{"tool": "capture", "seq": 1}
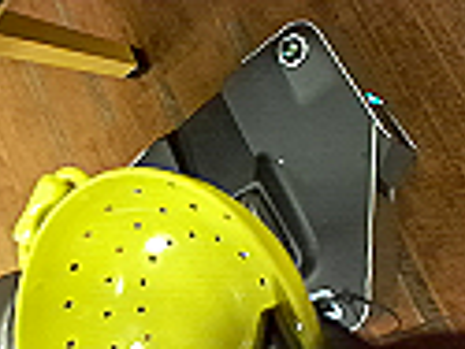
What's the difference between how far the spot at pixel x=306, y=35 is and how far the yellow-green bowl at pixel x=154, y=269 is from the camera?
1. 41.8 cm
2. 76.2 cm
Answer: 1
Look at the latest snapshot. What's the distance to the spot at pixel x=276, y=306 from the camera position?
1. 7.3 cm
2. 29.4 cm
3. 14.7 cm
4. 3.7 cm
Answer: 3
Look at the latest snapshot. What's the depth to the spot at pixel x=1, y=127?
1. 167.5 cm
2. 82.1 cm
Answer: 1
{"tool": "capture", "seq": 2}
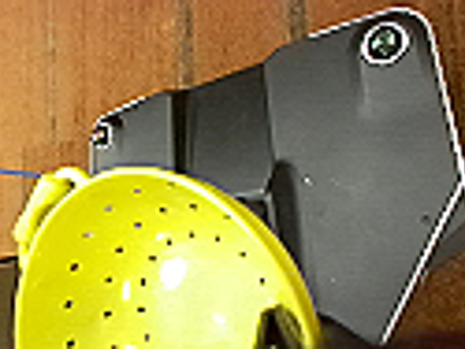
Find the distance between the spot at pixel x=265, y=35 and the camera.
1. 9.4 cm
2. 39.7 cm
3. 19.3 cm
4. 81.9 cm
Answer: 4
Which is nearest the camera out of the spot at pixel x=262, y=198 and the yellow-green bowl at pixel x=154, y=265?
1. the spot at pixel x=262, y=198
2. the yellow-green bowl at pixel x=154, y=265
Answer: 2
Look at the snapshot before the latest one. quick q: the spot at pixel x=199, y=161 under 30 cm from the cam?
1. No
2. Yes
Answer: 1
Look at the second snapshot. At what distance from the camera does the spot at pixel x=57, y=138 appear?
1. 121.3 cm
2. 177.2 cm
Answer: 1
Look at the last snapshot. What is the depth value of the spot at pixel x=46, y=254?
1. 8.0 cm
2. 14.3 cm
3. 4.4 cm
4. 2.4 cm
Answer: 2
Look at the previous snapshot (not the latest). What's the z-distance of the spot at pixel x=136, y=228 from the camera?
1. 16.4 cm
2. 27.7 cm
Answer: 1
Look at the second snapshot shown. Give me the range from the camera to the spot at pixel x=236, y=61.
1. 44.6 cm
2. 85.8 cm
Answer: 2
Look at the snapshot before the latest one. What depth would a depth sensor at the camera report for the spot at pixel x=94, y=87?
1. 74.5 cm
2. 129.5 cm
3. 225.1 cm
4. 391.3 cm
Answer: 2
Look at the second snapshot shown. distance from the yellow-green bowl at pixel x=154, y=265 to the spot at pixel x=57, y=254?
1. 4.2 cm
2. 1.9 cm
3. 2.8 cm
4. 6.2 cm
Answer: 1
